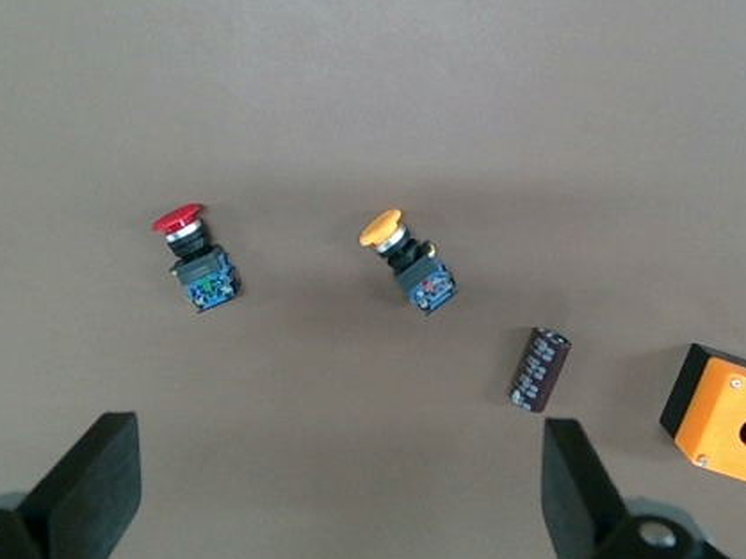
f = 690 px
Prompt: If paint floods the photo upward from the bottom, does the red-capped button @ (193, 257) stay clear of it longer than the small dark component @ (538, 369)?
A. yes
B. no
Response: A. yes

Prompt: A lid slides in horizontally and hides the orange-capped button @ (410, 257) only after hiding the red-capped button @ (193, 257). From which side of the image does it enter: right or left?
A. left
B. right
Response: A. left

Prompt: To narrow the gap between the red-capped button @ (193, 257) and the small dark component @ (538, 369) by nudging only the small dark component @ (538, 369), which side of the small dark component @ (538, 369) do you touch, left or right, in the camera's view?
A. left
B. right
Response: B. right

